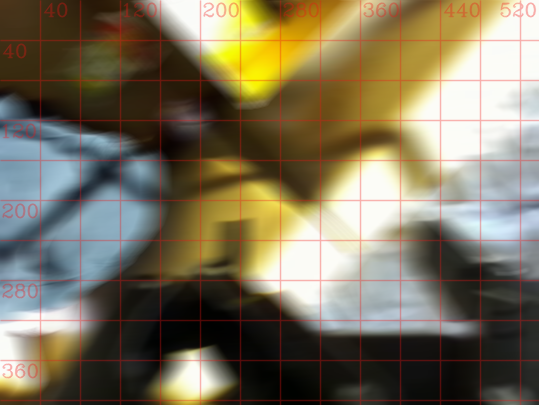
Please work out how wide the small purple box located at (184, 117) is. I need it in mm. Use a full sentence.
In reality, the small purple box located at (184, 117) is 82 millimetres wide.
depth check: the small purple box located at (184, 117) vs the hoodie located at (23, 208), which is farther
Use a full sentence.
Checking the small purple box located at (184, 117) against the hoodie located at (23, 208), the farther from the camera turns out to be the small purple box.
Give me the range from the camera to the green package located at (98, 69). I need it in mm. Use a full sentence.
The camera sees the green package located at (98, 69) at a depth of 815 millimetres.
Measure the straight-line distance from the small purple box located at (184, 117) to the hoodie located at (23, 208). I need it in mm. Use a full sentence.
The distance from the small purple box located at (184, 117) to the hoodie located at (23, 208) is 369 millimetres.
